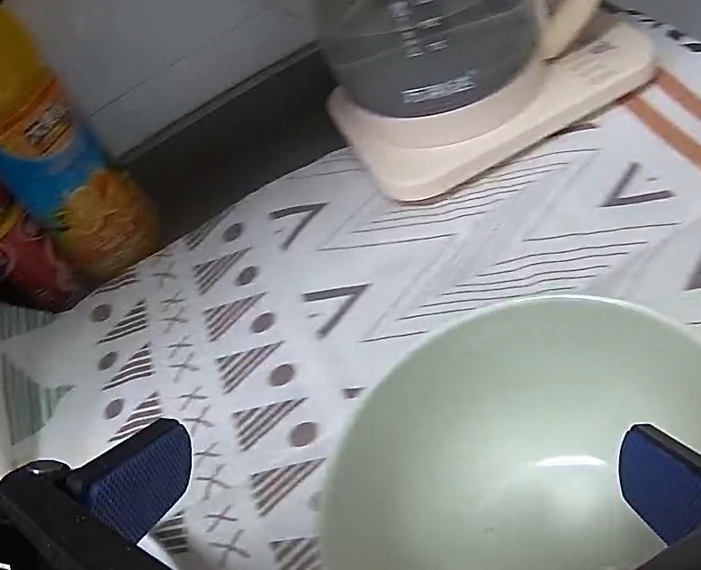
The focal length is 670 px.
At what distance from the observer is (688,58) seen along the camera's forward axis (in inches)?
16.67

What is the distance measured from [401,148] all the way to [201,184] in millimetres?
179

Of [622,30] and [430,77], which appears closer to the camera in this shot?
[430,77]

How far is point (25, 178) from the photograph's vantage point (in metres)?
0.426

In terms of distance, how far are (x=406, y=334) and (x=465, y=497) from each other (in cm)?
12.9

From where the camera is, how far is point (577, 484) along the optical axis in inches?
10.04

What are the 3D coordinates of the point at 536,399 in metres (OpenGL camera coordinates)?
(0.072, -0.045, -0.250)

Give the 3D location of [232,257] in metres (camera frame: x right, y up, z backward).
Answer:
(-0.083, 0.019, -0.469)

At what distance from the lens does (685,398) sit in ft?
0.701

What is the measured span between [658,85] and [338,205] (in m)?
0.241

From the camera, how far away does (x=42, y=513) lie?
78 millimetres

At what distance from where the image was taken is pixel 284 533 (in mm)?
323

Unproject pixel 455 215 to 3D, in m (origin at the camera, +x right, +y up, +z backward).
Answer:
(0.066, 0.043, -0.414)

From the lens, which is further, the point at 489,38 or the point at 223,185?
the point at 223,185

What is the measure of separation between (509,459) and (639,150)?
0.237 metres

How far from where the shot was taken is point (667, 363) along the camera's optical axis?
21.6 centimetres

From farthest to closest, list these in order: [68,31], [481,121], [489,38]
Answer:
[68,31] > [481,121] > [489,38]

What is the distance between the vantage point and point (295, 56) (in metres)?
0.536

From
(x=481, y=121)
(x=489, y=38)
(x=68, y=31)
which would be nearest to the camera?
(x=489, y=38)

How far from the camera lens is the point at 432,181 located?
41.2 centimetres

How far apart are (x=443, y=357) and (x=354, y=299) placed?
17.0cm

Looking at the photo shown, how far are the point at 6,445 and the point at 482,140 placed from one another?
0.374 m

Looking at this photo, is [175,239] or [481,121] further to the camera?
[175,239]
